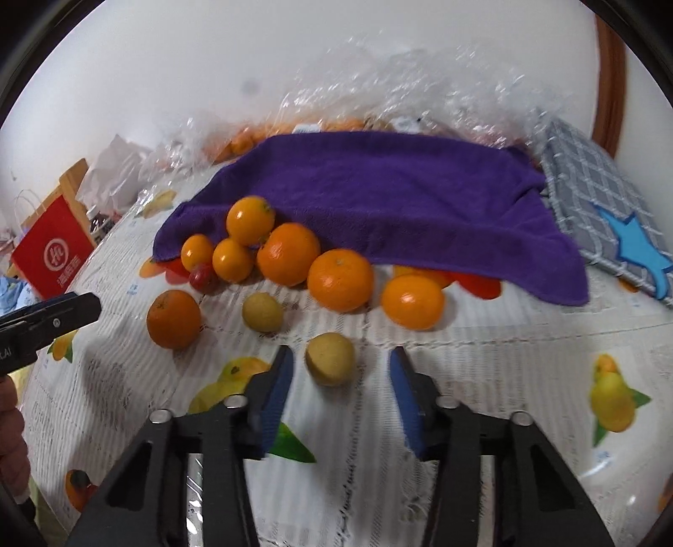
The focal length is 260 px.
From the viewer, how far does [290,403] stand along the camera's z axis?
0.125 m

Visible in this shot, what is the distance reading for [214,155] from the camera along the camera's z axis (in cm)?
34.7

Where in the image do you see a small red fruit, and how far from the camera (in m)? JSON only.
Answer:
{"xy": [203, 277], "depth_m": 0.173}

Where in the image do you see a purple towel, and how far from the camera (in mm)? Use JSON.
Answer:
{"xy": [378, 189], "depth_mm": 248}

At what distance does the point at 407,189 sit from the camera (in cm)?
24.3

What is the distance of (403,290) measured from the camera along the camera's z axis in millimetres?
140

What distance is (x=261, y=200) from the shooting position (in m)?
0.165

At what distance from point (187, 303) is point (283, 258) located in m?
0.070

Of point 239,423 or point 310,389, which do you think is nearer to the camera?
point 239,423

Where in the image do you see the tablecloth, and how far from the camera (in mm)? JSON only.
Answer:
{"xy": [483, 378], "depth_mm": 121}

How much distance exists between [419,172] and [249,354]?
255mm

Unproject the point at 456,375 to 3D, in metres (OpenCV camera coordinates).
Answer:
(0.062, 0.049, 0.125)

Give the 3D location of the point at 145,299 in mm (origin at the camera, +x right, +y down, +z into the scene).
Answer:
(-175, 12, 182)

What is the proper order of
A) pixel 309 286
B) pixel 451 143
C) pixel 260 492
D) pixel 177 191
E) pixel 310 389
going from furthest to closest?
pixel 177 191
pixel 451 143
pixel 309 286
pixel 310 389
pixel 260 492

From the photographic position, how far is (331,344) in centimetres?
12.5

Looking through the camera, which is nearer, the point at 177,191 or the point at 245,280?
the point at 245,280

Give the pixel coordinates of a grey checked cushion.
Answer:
[601, 202]

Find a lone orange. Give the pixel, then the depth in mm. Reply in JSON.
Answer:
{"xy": [173, 319], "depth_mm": 134}

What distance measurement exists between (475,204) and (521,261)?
0.099m

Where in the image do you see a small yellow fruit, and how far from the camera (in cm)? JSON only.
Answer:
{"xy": [329, 358], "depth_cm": 12.1}

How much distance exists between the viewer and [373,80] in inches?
13.10

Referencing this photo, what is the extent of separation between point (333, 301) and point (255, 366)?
6.0 cm

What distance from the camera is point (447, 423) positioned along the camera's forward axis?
68 millimetres
